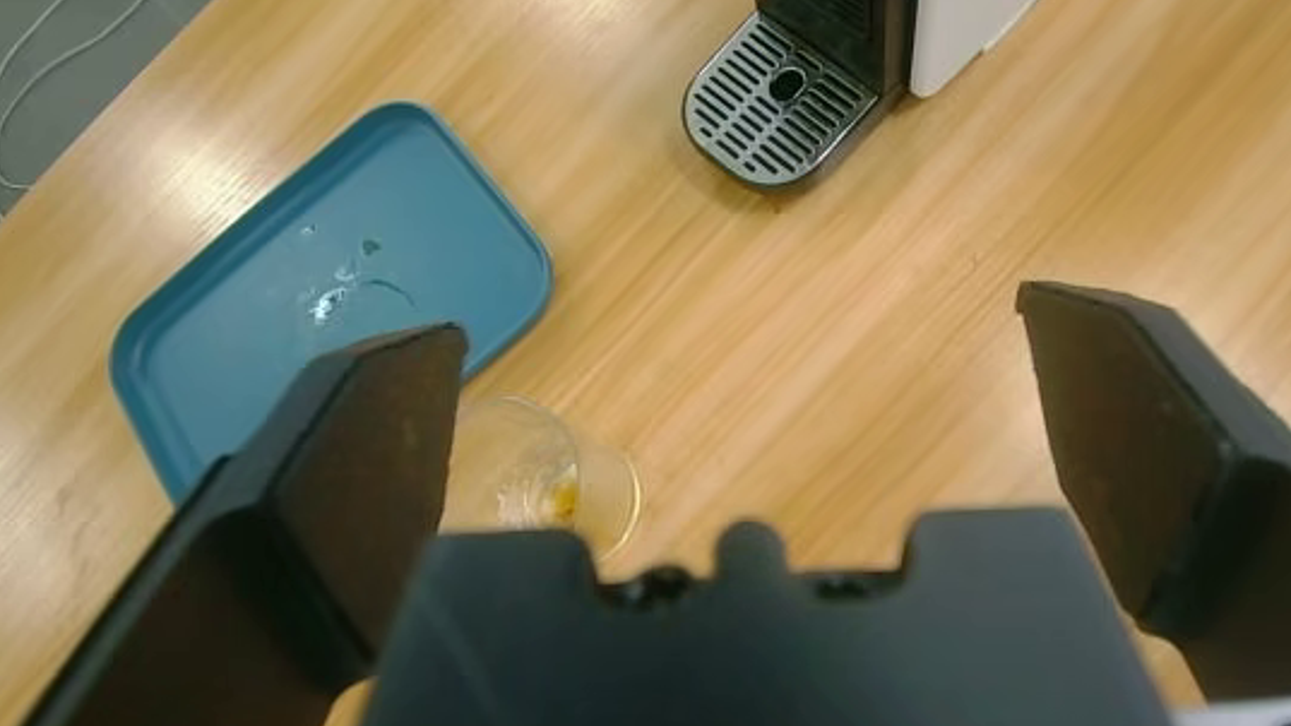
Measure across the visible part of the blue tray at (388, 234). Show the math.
True span ≈ 24.2 cm
Edges: (151, 464), (491, 184)
Span in the image = √((491 - 151)² + (464 - 184)²) = 440 px
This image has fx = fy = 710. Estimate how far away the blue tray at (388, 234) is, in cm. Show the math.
Distance = focal length · true span / span in the image = 710 · 24.2 / 440 = 39.0 cm
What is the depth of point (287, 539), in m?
0.074
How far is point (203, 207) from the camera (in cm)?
42.9
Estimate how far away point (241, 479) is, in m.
0.073
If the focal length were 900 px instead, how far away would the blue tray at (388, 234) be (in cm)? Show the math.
Distance = focal length · true span / span in the image = 900 · 24.2 / 440 = 49.5 cm
